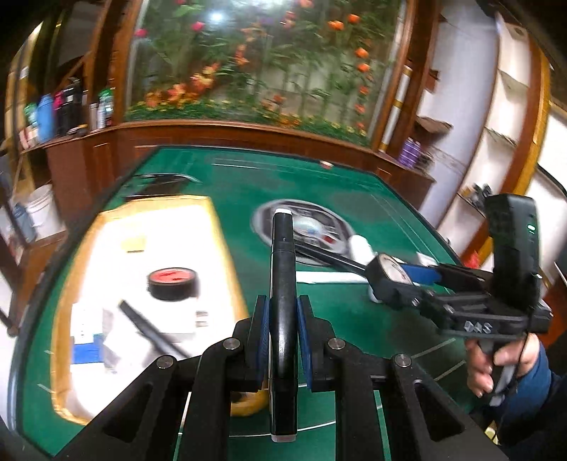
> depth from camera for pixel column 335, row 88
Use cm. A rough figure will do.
114
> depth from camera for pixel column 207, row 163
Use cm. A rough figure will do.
53
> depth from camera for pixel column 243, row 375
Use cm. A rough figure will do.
6
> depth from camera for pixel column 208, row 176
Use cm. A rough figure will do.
46
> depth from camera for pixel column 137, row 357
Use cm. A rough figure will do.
12
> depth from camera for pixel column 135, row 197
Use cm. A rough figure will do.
31
